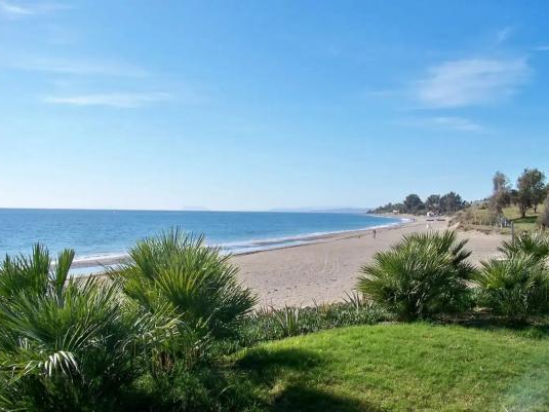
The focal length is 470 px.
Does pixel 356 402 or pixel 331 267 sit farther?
pixel 331 267

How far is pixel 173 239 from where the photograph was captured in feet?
19.0

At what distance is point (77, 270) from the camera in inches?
1033

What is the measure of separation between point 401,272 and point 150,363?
4.94m

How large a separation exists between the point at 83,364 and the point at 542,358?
564 centimetres

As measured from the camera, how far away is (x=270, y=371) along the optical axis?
213 inches

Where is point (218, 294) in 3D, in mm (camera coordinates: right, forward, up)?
(-628, 5254, -983)

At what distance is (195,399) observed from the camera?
4.37m

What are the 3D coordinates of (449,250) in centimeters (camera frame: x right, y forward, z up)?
(381, 1018, -96)

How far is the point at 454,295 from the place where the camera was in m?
8.74

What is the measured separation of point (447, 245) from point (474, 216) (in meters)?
61.0

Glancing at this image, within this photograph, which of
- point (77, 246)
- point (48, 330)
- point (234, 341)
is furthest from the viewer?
point (77, 246)

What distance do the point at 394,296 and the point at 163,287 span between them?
476 cm

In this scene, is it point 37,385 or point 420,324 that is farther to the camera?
point 420,324

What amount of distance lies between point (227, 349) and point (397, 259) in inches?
139

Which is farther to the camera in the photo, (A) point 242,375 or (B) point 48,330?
(A) point 242,375

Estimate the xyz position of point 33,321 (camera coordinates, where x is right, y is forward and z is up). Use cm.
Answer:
(-178, 351, -85)

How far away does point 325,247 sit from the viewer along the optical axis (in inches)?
1591

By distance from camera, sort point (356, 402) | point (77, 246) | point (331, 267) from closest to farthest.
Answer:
1. point (356, 402)
2. point (331, 267)
3. point (77, 246)

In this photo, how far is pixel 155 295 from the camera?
4780mm

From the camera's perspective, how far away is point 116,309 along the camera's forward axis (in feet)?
12.7

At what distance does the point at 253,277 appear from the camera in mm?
22216

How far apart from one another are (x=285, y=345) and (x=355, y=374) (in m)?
1.49
